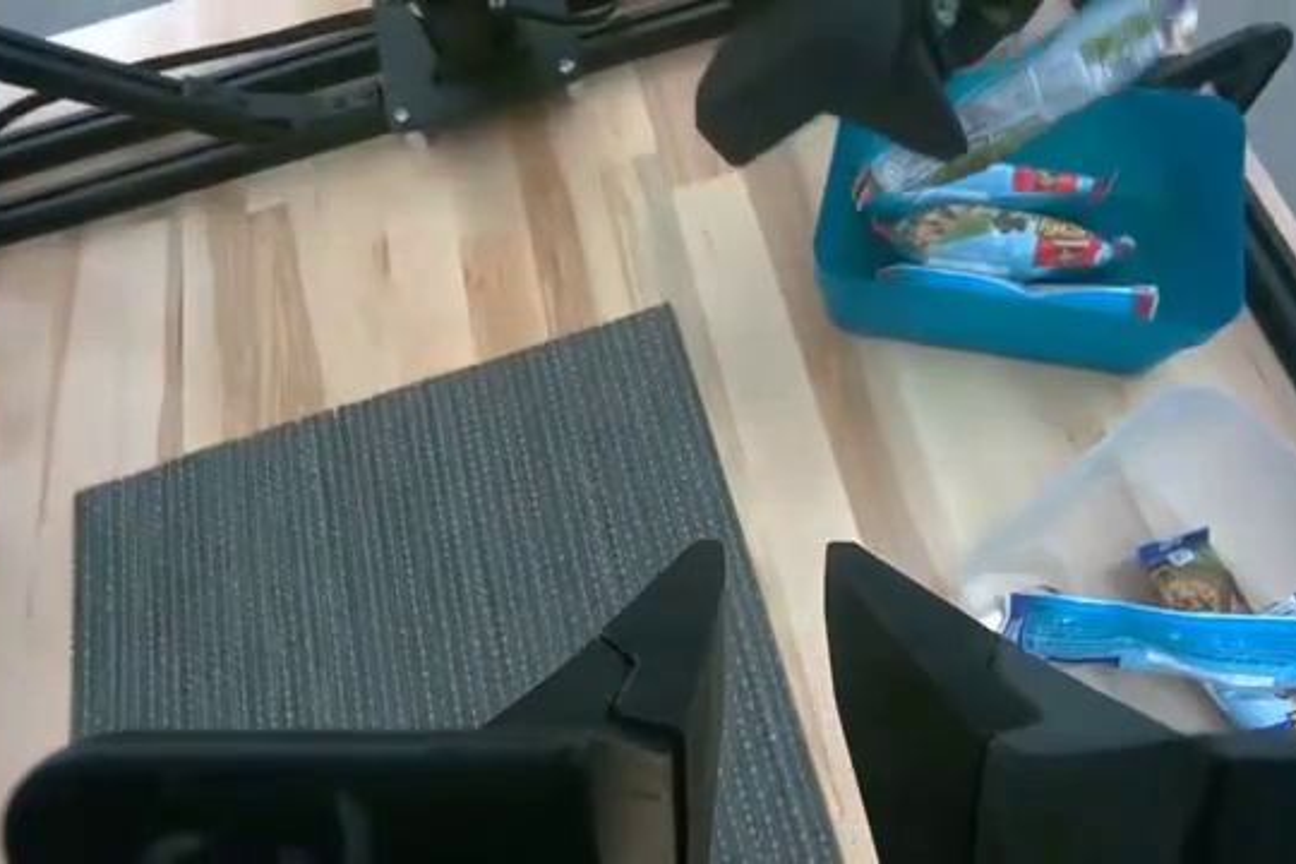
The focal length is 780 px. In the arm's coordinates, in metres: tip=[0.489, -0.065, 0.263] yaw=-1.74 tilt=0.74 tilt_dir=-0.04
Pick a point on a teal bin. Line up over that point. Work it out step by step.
Teal bin: pixel (1160, 135)
Spot straight below the gripper: (793, 692)
Gap right in the picture ≈ 0.190 m
Gap up in the picture ≈ 0.258 m
Picture right, in the arm's axes = (cos(yaw), sin(yaw)) = (cos(-1.74), sin(-1.74)) = (-0.168, -0.986)
Picture up, in the arm's axes = (-sin(yaw), cos(yaw)) = (0.986, -0.168)
Move = gap right × picture right + gap up × picture up = 0.190 × (-0.168, -0.986) + 0.258 × (0.986, -0.168) = (0.222, -0.231) m
Goal = tip + move = (0.489, -0.065) + (0.222, -0.231) = (0.711, -0.296) m
Distance to move = √(0.222² + (-0.231)²) = 0.320 m
Already lined up (within 0.02 m)? 0.320 ≥ 0.02, so no
